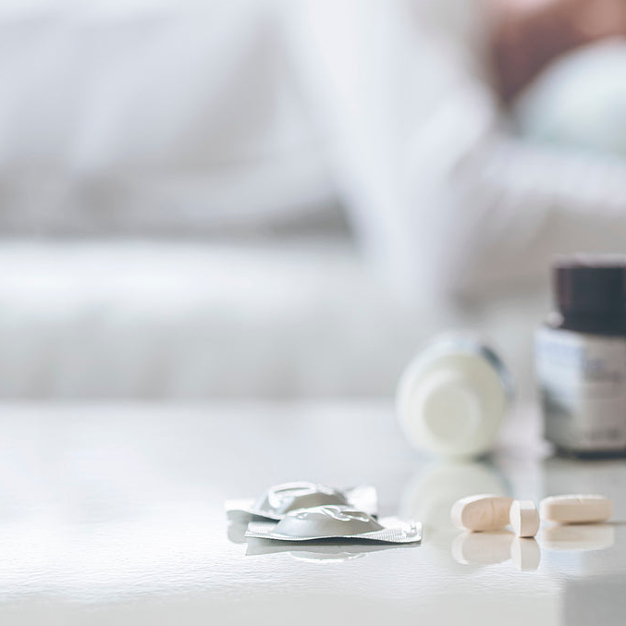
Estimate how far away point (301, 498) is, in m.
0.921
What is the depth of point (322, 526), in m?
0.896
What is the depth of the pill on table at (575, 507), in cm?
91.9
